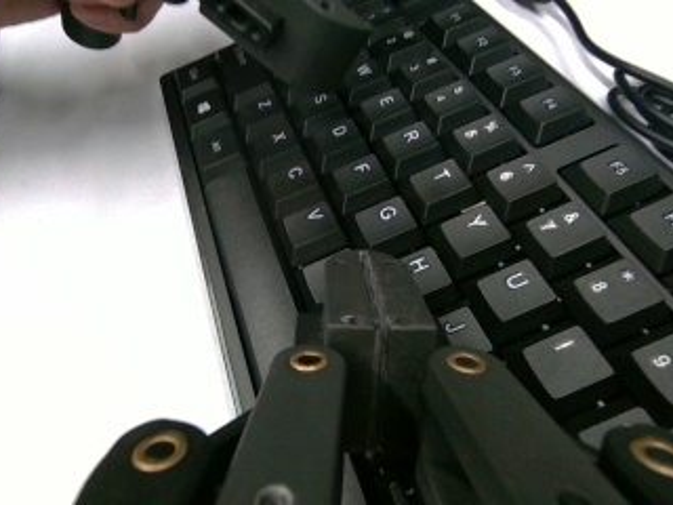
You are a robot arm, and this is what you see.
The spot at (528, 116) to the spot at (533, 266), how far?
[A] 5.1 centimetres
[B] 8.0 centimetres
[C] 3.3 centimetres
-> [A] 5.1 centimetres
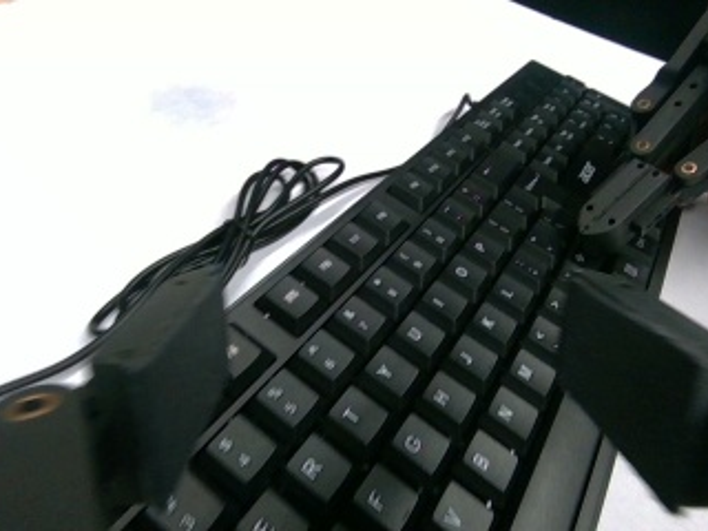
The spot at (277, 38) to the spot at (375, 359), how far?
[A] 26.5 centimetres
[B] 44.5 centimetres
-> [A] 26.5 centimetres
